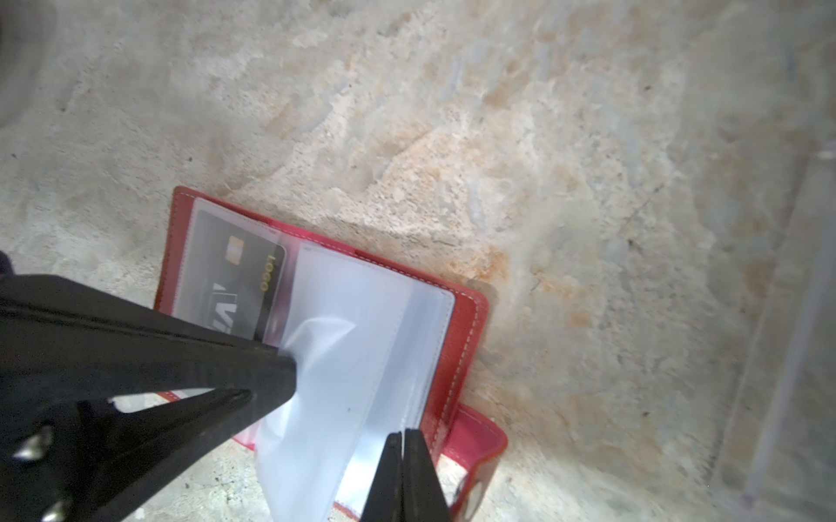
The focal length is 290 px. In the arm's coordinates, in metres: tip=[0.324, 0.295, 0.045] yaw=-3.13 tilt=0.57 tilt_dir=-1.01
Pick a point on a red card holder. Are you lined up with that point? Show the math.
Red card holder: at (460, 433)
Going straight down, the gripper lands at: (418, 416)
Gap right in the image ≈ 0.016 m
Gap up in the image ≈ -0.006 m
Image right, in the arm's axes = (cos(yaw), sin(yaw)) = (cos(-3.13), sin(-3.13)) = (-1.000, -0.012)
Image up, in the arm's axes = (-sin(yaw), cos(yaw)) = (0.012, -1.000)
Move = gap right · image right + gap up · image up = 0.016 · (-1.000, -0.012) + (-0.006) · (0.012, -1.000) = (-0.016, 0.006) m
Goal = tip + move = (0.324, 0.295) + (-0.016, 0.006) = (0.308, 0.301) m
Distance to move = √((-0.016)² + 0.006²) = 0.017 m
Lined up (within 0.02 m)? 0.017 < 0.02, so yes
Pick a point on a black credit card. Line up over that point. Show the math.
Black credit card: at (233, 262)
Going straight down, the gripper lands at: (418, 416)
Gap right in the image ≈ -0.093 m
Gap up in the image ≈ 0.060 m
Image right, in the arm's axes = (cos(yaw), sin(yaw)) = (cos(-3.13), sin(-3.13)) = (-1.000, -0.012)
Image up, in the arm's axes = (-sin(yaw), cos(yaw)) = (0.012, -1.000)
Move = gap right · image right + gap up · image up = -0.093 · (-1.000, -0.012) + 0.060 · (0.012, -1.000) = (0.094, -0.059) m
Goal = tip + move = (0.324, 0.295) + (0.094, -0.059) = (0.418, 0.236) m
Distance to move = √(0.094² + (-0.059)²) = 0.111 m
Lined up before the move (within 0.02 m)? 0.111 ≥ 0.02, so no
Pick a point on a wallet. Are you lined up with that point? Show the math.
Wallet: at (379, 329)
Going straight down, the gripper lands at: (418, 416)
Gap right in the image ≈ -0.016 m
Gap up in the image ≈ 0.032 m
Image right, in the arm's axes = (cos(yaw), sin(yaw)) = (cos(-3.13), sin(-3.13)) = (-1.000, -0.012)
Image up, in the arm's axes = (-sin(yaw), cos(yaw)) = (0.012, -1.000)
Move = gap right · image right + gap up · image up = -0.016 · (-1.000, -0.012) + 0.032 · (0.012, -1.000) = (0.016, -0.032) m
Goal = tip + move = (0.324, 0.295) + (0.016, -0.032) = (0.340, 0.263) m
Distance to move = √(0.016² + (-0.032)²) = 0.036 m
Lined up (within 0.02 m)? 0.036 ≥ 0.02, so no
